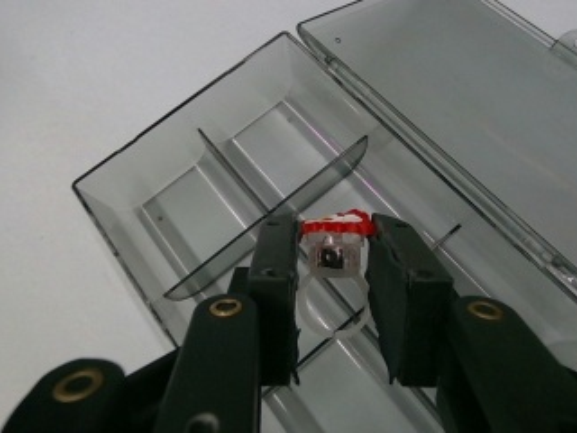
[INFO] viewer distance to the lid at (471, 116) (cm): 20
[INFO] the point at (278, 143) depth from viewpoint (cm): 22
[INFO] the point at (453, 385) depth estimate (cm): 6
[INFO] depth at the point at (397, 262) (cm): 8
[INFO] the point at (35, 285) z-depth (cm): 21
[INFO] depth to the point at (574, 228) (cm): 18
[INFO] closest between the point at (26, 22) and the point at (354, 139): point at (354, 139)
